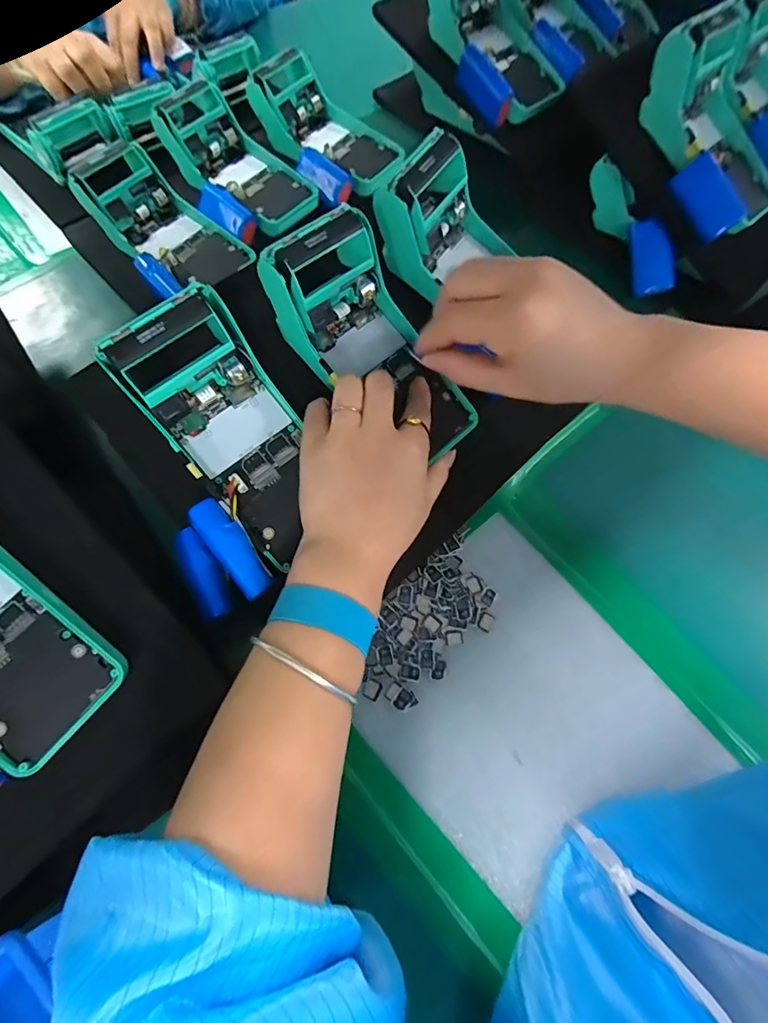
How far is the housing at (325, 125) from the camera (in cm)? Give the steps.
Opposite edges: (260, 64), (385, 185)
Actual size ≈ 19.2 cm
Size in the image = √((385 − 260)² + (185 − 64)²) = 174 px
Focal length ≈ 440 px
Distance = focal length × actual size / size in the image = 440 × 19.2 / 174 = 48.6 cm
